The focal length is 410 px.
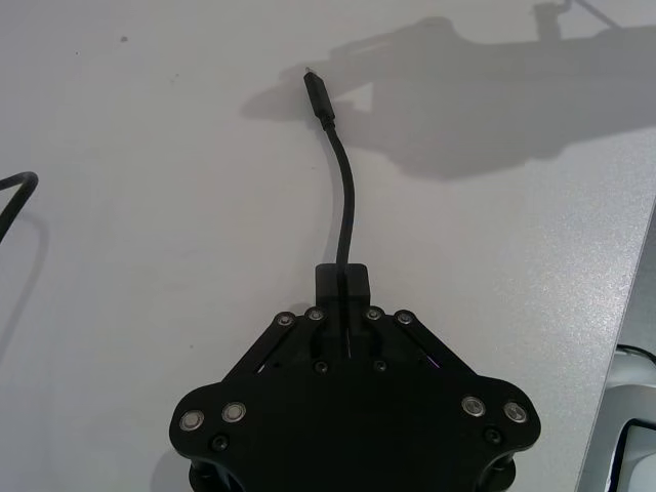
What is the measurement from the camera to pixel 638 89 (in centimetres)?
22.1

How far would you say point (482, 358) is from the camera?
0.585 feet

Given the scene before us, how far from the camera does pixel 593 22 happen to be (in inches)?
9.43

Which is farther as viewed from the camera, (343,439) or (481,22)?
(481,22)

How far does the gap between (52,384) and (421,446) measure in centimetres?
19.5

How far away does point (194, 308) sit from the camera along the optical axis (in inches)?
8.15

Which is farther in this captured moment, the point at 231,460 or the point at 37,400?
the point at 37,400

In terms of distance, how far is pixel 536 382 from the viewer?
0.172 meters

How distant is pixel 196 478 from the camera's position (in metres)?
0.102

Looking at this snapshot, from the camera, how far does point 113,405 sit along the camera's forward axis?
19.5cm

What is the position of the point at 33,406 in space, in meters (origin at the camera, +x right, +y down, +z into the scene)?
(-0.147, 0.079, 0.199)

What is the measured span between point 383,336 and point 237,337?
86 millimetres

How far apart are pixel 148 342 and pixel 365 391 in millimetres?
139

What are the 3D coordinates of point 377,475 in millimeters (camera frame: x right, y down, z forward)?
(11, 50, 88)

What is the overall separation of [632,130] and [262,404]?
23.4cm

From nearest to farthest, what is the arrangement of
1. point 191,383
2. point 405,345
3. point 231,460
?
point 231,460
point 405,345
point 191,383

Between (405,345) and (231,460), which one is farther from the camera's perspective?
(405,345)

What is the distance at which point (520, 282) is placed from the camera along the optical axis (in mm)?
190

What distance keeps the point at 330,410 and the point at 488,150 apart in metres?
0.176

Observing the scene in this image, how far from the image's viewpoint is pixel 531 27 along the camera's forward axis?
242 mm

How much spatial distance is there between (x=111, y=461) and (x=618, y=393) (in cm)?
70.0

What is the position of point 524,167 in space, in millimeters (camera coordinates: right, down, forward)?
(106, -43, 215)

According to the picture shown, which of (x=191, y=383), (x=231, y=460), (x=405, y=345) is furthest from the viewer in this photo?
(x=191, y=383)
